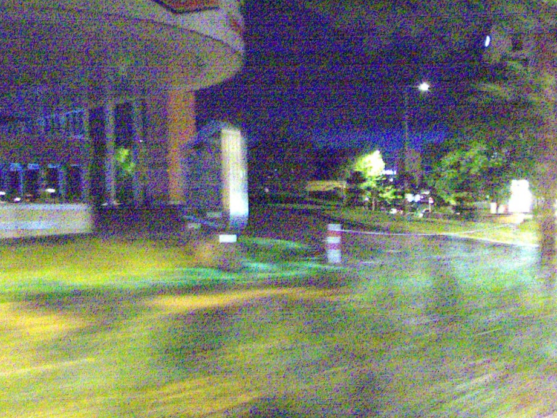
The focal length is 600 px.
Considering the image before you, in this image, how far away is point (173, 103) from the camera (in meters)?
52.2

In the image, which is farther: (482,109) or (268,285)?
(482,109)

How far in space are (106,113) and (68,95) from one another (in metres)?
4.84

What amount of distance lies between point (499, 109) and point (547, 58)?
156 feet

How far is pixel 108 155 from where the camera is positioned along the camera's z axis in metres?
58.6

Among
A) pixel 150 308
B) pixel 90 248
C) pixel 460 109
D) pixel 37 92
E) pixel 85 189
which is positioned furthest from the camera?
pixel 85 189

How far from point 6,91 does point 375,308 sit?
171 feet

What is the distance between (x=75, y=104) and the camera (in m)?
59.7

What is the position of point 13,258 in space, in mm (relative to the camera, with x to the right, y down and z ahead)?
(-5097, 919, 10972)

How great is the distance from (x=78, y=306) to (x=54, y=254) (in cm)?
451

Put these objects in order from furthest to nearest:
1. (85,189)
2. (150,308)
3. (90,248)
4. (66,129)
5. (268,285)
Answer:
(66,129), (85,189), (90,248), (268,285), (150,308)

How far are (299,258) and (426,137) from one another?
49737mm

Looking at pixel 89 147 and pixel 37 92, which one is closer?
pixel 37 92

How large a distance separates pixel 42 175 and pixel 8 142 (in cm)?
1311

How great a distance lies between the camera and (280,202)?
1650 inches

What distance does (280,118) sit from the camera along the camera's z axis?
75933 millimetres

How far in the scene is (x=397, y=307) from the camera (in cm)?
746

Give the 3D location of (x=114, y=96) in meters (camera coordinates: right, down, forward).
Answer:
(-15.68, -10.30, 55.67)

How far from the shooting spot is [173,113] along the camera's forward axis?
52.2 meters

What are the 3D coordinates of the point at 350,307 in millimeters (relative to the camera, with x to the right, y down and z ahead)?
(743, 1009, 6538)

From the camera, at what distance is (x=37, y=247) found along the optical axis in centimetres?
1267

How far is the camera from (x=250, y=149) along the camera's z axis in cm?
7680

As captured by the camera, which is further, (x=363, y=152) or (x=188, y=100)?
(x=363, y=152)
